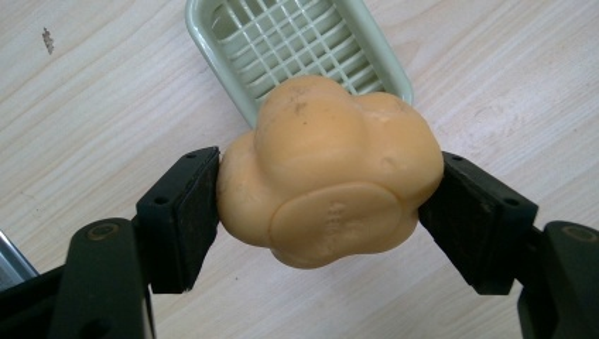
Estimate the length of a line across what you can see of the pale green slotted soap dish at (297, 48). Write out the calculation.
Actual size: about 10.1 cm
Opposite edges: (209, 63), (399, 63)
Size in the image = 399 - 209 = 190 px
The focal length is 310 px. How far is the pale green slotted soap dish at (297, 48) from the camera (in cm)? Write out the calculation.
Depth = focal length * actual size / size in the image = 310 * 10.1 / 190 = 16.5 cm
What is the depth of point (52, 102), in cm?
20.1
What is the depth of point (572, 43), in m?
0.191
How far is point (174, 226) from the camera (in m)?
0.068
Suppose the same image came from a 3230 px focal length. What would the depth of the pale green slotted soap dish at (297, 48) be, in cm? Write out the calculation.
Depth = focal length * actual size / size in the image = 3230 * 10.1 / 190 = 171.7 cm
